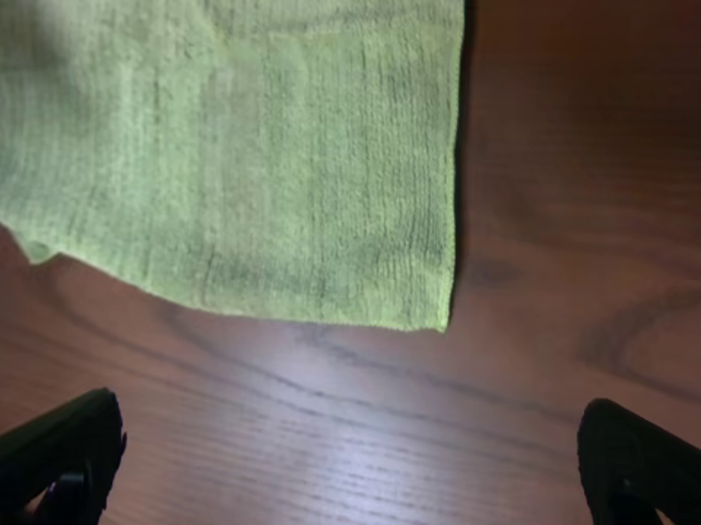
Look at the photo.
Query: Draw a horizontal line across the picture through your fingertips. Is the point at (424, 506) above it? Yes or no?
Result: No.
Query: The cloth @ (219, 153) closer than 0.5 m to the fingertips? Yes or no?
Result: Yes.
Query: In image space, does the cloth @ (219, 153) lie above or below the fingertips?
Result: Above.
